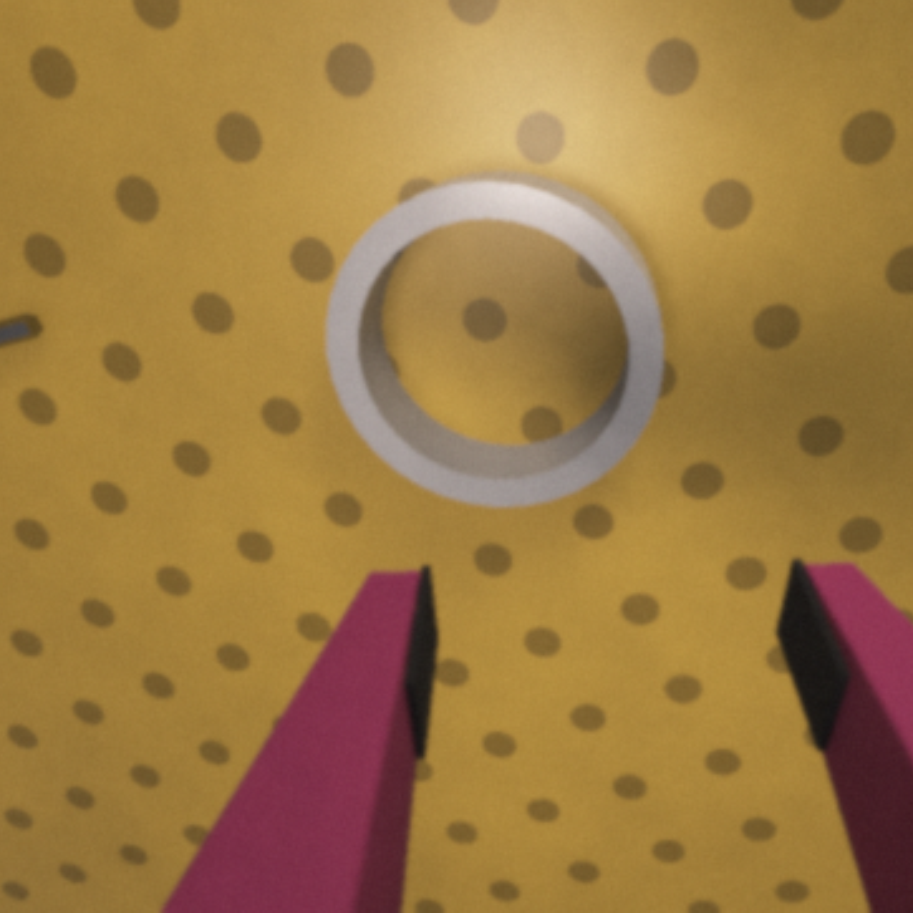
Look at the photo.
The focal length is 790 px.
> How far is the roll of tape at column 432, row 440 beyond where the jaws currently end, along the gripper axis in millimetres? Return JSON.
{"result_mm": 128}
> Please report the left/right offset of the roll of tape at column 432, row 440 from the gripper. In millimetres, please. Return JSON. Count left as positive.
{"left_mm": 40}
> Is the point at column 447, row 382 sitting left or right of the fingertips? Return JSON.
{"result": "left"}
